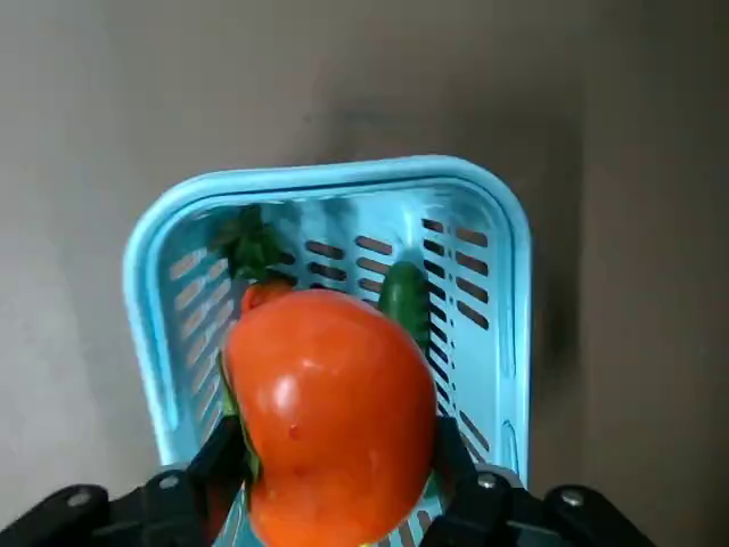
Q: Tell me how far into the scene the orange-red tomato at (x=332, y=416) sits, measured from the camera. Measure in meters. Roughly is fine.
A: The depth at the orange-red tomato at (x=332, y=416) is 0.12 m.
Q: Let me know whether the spot at (x=329, y=459) is farther from the camera than 0.06 m. (yes/no)
A: yes
Q: What depth does the camera see the green vegetable at (x=401, y=299) at? Measure in meters. Roughly is fine.
A: Along the camera's viewing axis, the green vegetable at (x=401, y=299) is 0.34 m out.
Q: Range to the spot at (x=445, y=34)? Measure in meters. Roughly is fine.
A: The spot at (x=445, y=34) sits 0.34 m from the camera.
Q: Tell me whether the spot at (x=136, y=312) is closer to the camera than the spot at (x=245, y=400). (yes/no)
A: no
Q: Quick one: depth of the spot at (x=690, y=282)? Measure in meters. Roughly is fine.
A: The spot at (x=690, y=282) is at a depth of 0.43 m.
